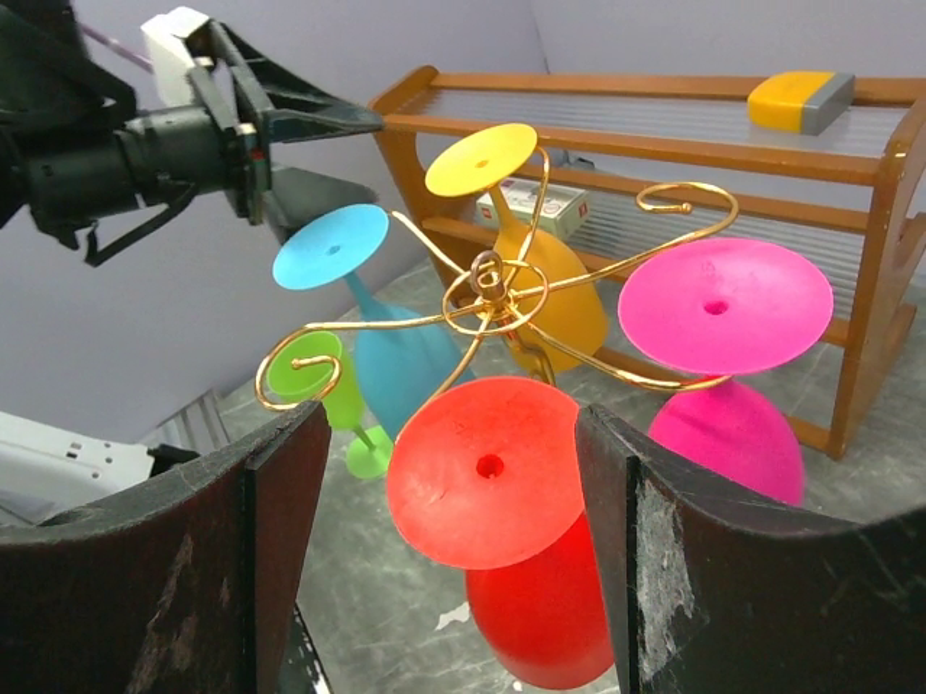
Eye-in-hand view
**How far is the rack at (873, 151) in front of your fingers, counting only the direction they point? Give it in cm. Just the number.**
21

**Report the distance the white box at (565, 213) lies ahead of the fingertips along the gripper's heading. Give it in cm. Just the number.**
38

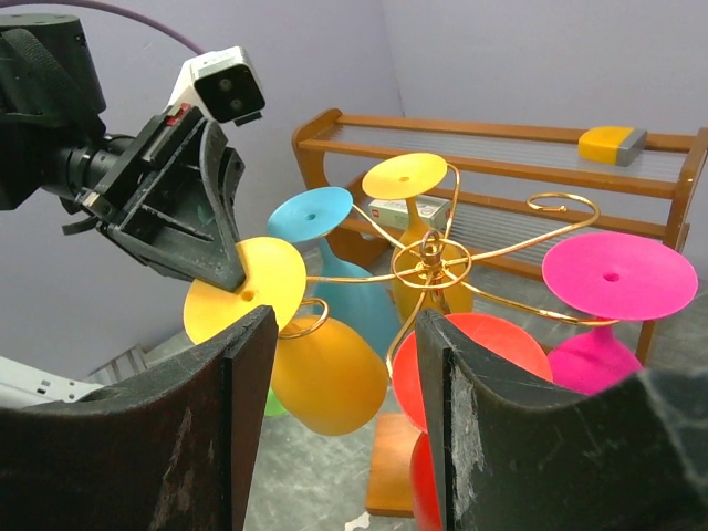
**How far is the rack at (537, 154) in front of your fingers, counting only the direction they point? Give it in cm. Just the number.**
31

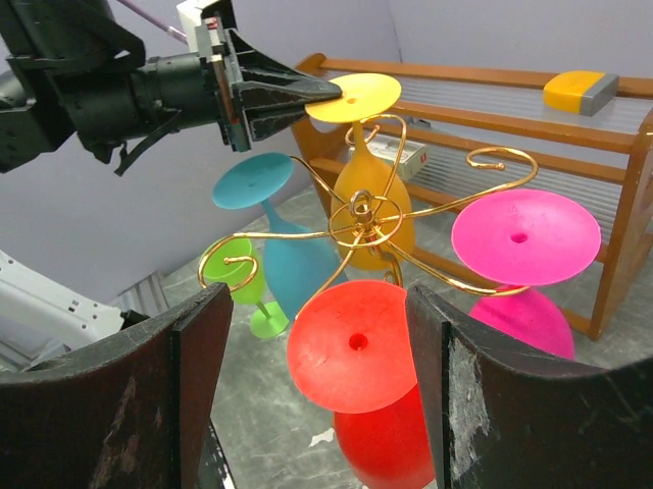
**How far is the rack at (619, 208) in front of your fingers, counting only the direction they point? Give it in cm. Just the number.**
16

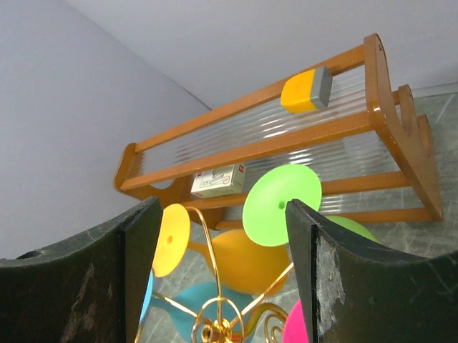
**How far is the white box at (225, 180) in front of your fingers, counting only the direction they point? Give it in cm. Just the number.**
23

